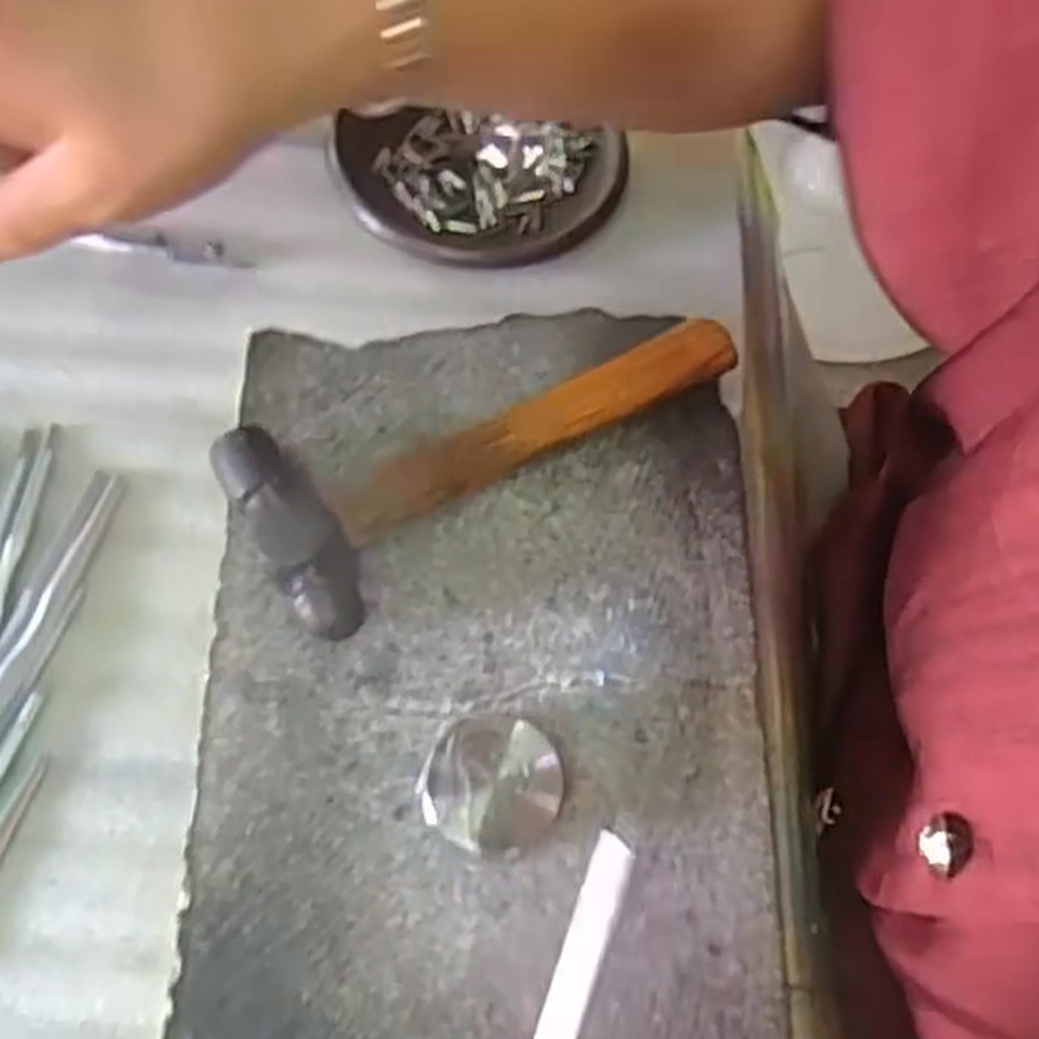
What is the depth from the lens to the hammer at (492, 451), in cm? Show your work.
Edge pixels: (296, 614), (724, 325)
Actual span across the view: about 14.9 cm
Apparent span = sqrt((724 - 296)^2 + (614 - 325)^2) = 516 px
Focal length: about 1080 px
Depth = focal length * actual span / apparent span = 1080 * 14.9 / 516 = 31.2 cm
